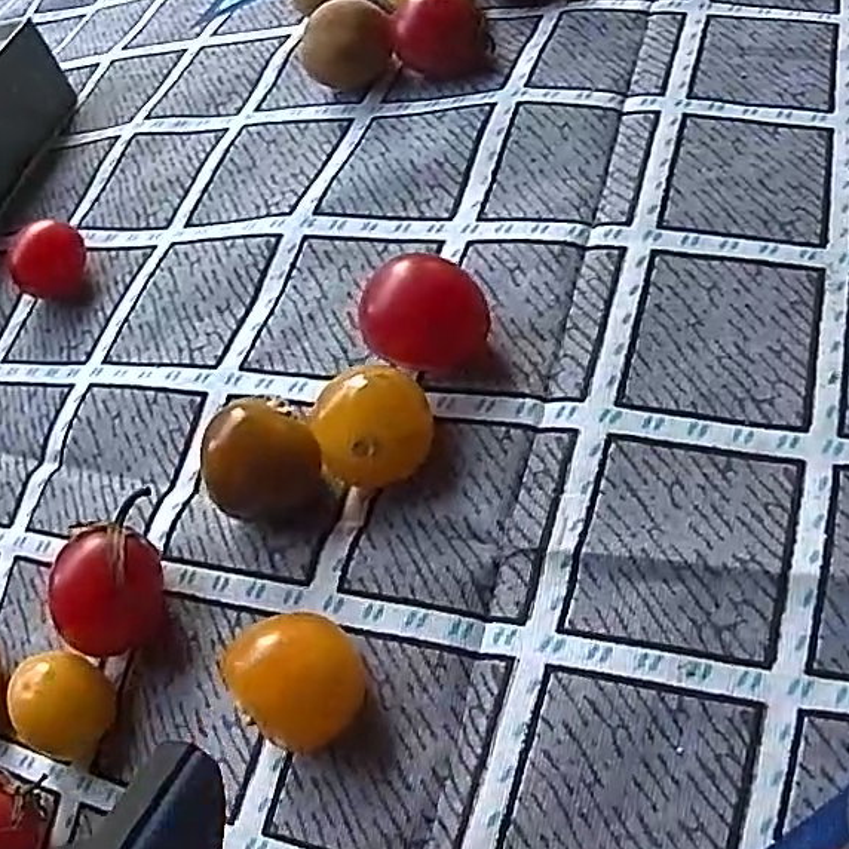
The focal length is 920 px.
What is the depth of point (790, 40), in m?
0.20
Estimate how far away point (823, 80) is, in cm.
19.3
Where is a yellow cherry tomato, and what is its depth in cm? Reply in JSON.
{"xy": [296, 674], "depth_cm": 13.4}
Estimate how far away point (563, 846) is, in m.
0.13
